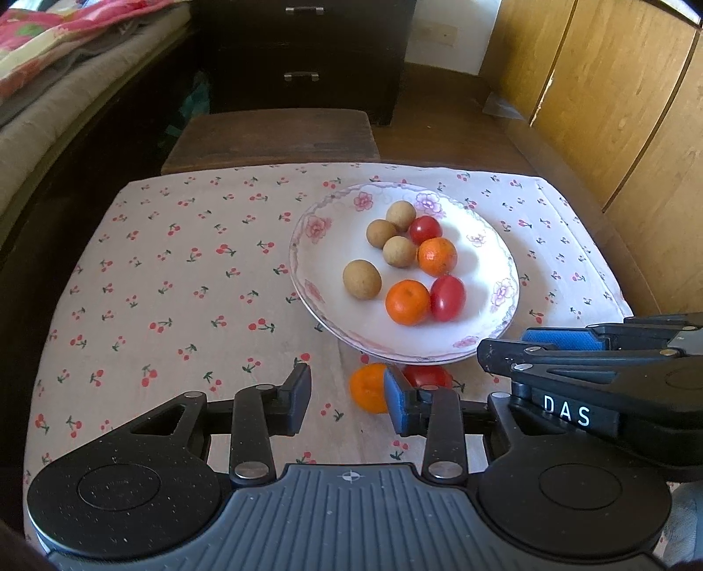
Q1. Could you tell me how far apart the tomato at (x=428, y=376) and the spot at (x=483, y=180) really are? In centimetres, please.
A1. about 28.1 cm

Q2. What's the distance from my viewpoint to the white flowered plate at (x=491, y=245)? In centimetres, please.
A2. about 27.2 cm

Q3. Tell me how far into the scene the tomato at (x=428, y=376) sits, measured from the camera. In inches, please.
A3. about 7.9 in

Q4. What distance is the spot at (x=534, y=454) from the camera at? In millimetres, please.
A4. about 60 mm

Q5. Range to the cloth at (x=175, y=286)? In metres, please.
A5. about 0.246 m

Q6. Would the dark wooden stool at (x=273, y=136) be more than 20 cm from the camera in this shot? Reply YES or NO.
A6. YES

